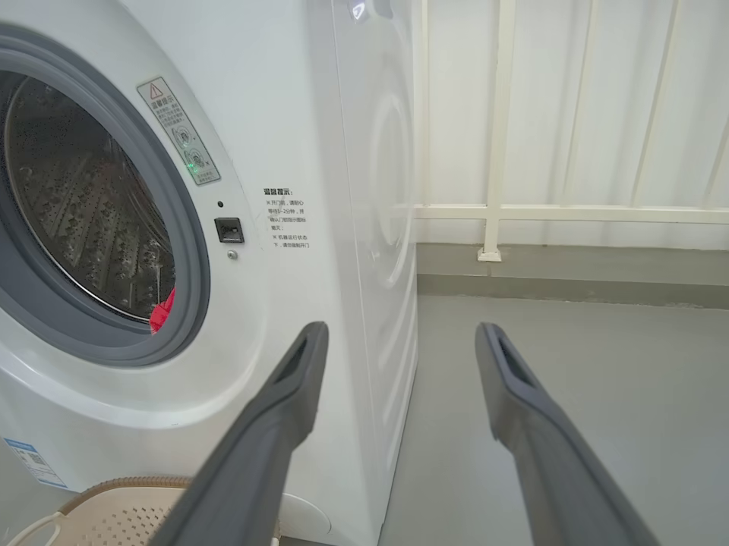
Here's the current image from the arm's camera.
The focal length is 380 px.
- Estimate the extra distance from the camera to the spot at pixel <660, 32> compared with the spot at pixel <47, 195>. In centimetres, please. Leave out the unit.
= 30.9
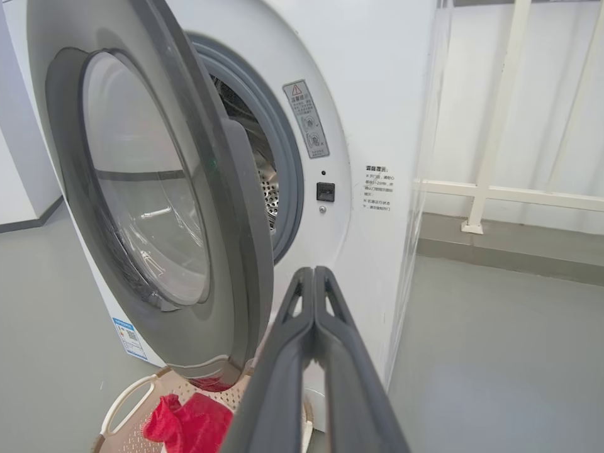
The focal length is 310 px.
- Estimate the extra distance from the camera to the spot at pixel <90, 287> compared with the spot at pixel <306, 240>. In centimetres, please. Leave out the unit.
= 58.2
